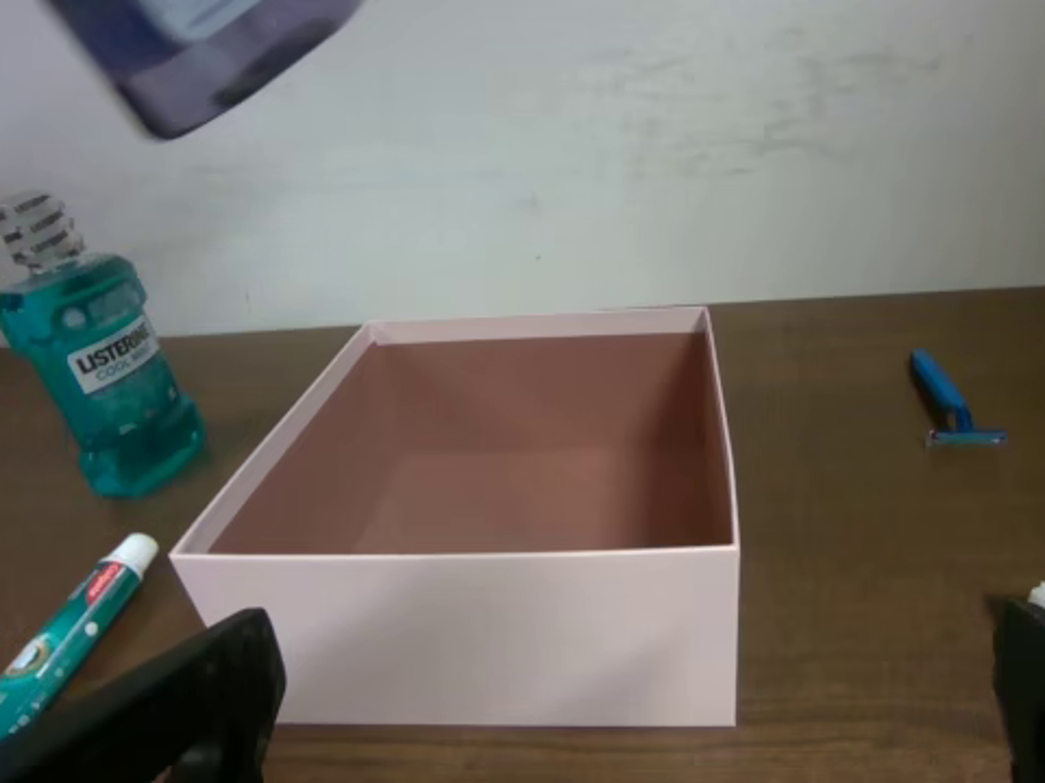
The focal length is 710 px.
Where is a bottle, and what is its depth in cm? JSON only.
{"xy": [70, 316], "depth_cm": 38.2}
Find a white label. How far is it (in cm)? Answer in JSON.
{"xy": [114, 357], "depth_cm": 40.1}
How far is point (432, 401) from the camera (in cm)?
42.3
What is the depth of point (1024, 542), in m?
0.342
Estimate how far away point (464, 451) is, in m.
0.442
